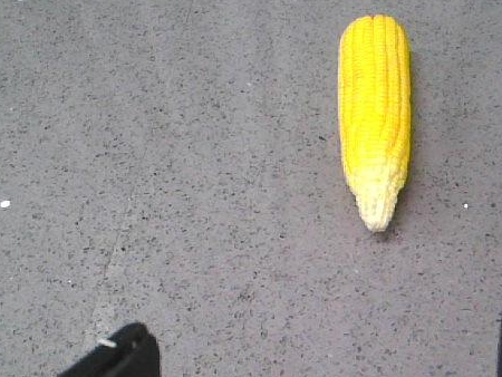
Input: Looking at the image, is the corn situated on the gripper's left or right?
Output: right
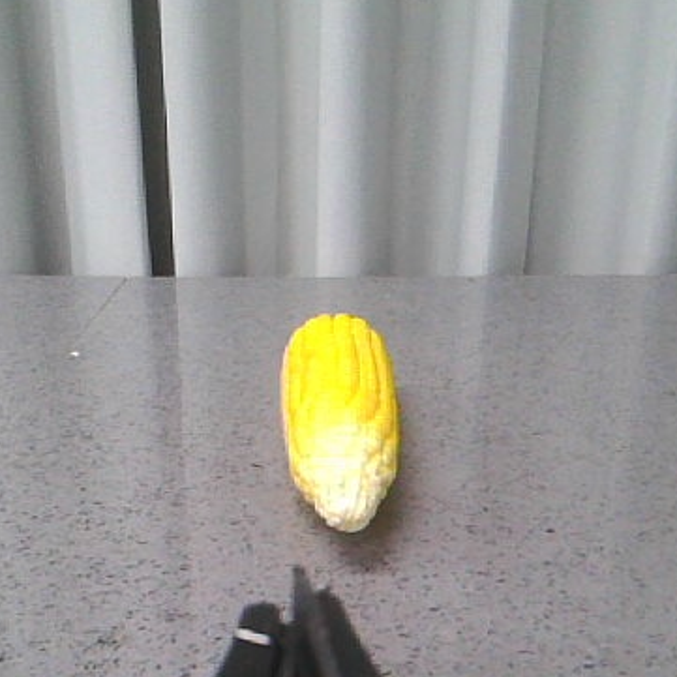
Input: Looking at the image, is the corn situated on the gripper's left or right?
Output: right
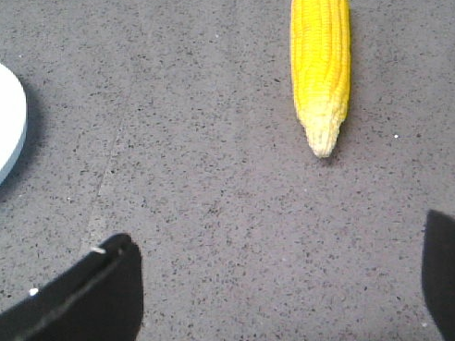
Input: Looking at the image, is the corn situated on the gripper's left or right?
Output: right
